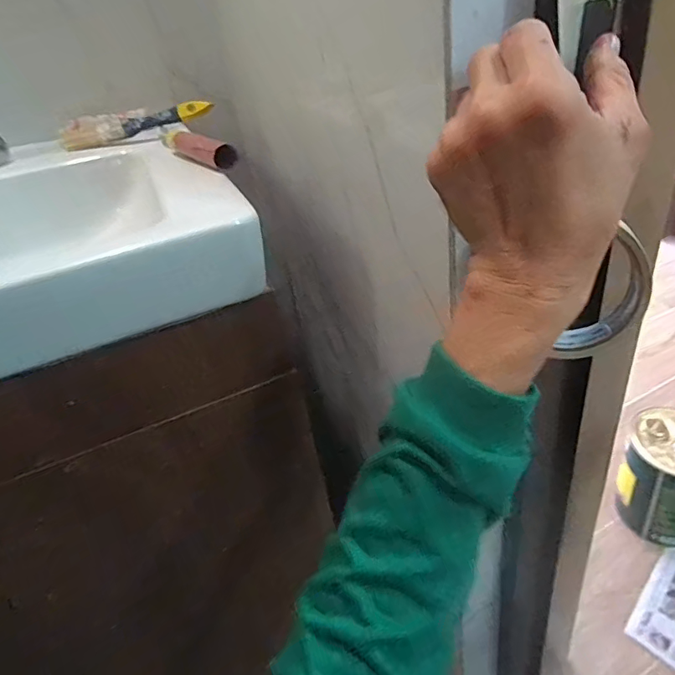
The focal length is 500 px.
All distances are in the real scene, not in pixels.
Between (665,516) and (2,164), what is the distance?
1207mm

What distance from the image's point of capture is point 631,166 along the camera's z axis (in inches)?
7.84

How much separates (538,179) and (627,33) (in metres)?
0.13

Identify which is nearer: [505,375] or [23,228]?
[505,375]

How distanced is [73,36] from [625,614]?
48.48 inches

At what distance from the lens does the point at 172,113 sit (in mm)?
599

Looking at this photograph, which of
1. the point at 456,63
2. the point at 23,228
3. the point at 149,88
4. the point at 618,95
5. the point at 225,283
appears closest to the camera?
the point at 618,95

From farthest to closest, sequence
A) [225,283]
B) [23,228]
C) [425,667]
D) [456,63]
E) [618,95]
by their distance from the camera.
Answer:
[23,228] → [225,283] → [425,667] → [456,63] → [618,95]

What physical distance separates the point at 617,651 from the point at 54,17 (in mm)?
1235

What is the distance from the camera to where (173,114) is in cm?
59.9

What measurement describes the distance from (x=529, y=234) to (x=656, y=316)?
1477mm

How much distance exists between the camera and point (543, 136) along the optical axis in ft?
0.58

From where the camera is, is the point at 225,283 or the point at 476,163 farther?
the point at 225,283

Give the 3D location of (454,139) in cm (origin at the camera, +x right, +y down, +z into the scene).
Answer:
(5.2, -8.7, 20.5)

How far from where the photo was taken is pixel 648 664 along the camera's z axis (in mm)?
802

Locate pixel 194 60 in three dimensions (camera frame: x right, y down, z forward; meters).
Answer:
(-0.194, -0.384, 0.669)

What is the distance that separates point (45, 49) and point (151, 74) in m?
0.12

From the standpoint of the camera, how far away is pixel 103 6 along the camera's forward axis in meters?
0.62

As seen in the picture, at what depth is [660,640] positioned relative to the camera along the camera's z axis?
83.1cm

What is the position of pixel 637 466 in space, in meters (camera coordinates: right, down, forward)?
(0.567, 0.240, 0.909)

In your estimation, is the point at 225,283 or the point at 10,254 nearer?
the point at 225,283

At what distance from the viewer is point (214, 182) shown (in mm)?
440

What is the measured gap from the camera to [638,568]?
918 mm
